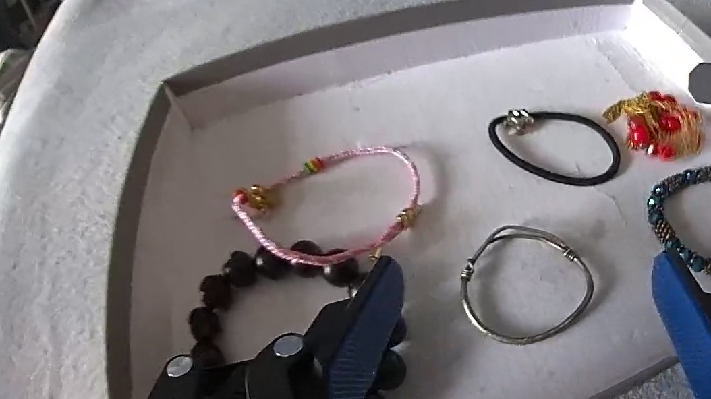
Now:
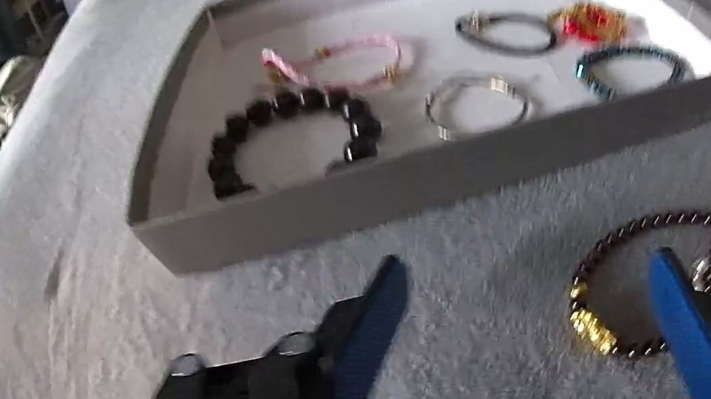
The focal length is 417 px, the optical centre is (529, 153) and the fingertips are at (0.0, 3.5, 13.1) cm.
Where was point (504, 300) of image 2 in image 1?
out of view
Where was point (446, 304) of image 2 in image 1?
out of view
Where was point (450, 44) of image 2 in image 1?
[484, 161]
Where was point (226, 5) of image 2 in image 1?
[187, 80]
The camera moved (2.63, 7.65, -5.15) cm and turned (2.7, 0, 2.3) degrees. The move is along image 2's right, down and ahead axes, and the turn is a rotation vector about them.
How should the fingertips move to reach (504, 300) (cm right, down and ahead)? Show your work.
In image 1: out of view, so can't triangulate
Depth by eye: about 13.5 cm
Right of the camera: about -0.8 cm
Down from the camera: about 5.0 cm
Offset = (right, down, depth) - fingertips = (-0.8, 5.0, 13.5) - (0.0, 3.5, 13.1) = (-0.8, 1.5, 0.4) cm
Is that point where the fingertips would close? maybe
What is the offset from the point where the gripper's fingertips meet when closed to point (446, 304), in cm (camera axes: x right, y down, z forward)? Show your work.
In image 1: out of view, so can't triangulate
Depth by eye: about 13.2 cm
Right of the camera: about -2.8 cm
Down from the camera: about 5.1 cm
Offset = (right, down, depth) - fingertips = (-2.8, 5.1, 13.2) - (0.0, 3.5, 13.1) = (-2.8, 1.6, 0.1) cm
Is that point where the fingertips would close? maybe
